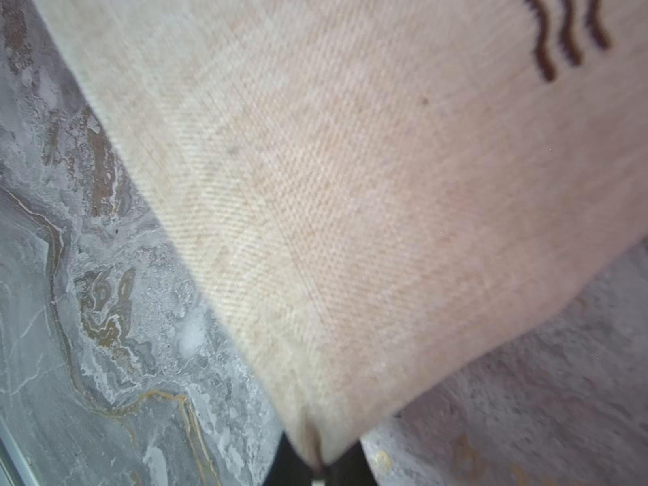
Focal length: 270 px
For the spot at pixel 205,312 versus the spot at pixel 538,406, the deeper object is the spot at pixel 205,312.
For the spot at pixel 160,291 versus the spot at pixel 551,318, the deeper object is the spot at pixel 160,291.
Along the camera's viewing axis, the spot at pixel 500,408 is 11.4 cm out.
